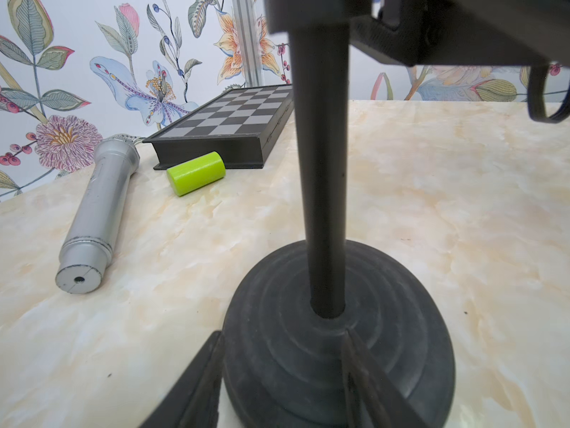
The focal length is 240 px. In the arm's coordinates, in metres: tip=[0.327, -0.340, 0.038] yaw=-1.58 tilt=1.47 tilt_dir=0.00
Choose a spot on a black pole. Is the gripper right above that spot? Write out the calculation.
Black pole: at (320, 45)
Spot straight below the gripper: (286, 352)
Offset right in the image ~ 0.018 m
Offset up in the image ~ 0.015 m
Image right, in the arm's axes = (cos(yaw), sin(yaw)) = (cos(-1.58), sin(-1.58)) = (-0.009, -1.000)
Image up, in the arm's axes = (-sin(yaw), cos(yaw)) = (1.000, -0.009)
Move = offset right * image right + offset up * image up = 0.018 * (-0.009, -1.000) + 0.015 * (1.000, -0.009) = (0.015, -0.018) m
New position = tip + move = (0.327, -0.340) + (0.015, -0.018) = (0.342, -0.358) m
Distance to move = sqrt(0.015**2 + (-0.018)**2) = 0.023 m
Lined up (within 0.02 m)? 0.023 >= 0.02, so no
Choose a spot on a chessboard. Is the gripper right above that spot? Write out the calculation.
Chessboard: at (236, 125)
Spot straight below the gripper: (286, 352)
Offset right in the image ~ -0.064 m
Offset up in the image ~ 0.275 m
Image right, in the arm's axes = (cos(yaw), sin(yaw)) = (cos(-1.58), sin(-1.58)) = (-0.009, -1.000)
Image up, in the arm's axes = (-sin(yaw), cos(yaw)) = (1.000, -0.009)
Move = offset right * image right + offset up * image up = -0.064 * (-0.009, -1.000) + 0.275 * (1.000, -0.009) = (0.276, 0.062) m
New position = tip + move = (0.327, -0.340) + (0.276, 0.062) = (0.603, -0.278) m
Distance to move = sqrt(0.276**2 + 0.062**2) = 0.283 m
Lined up (within 0.02 m)? 0.283 >= 0.02, so no
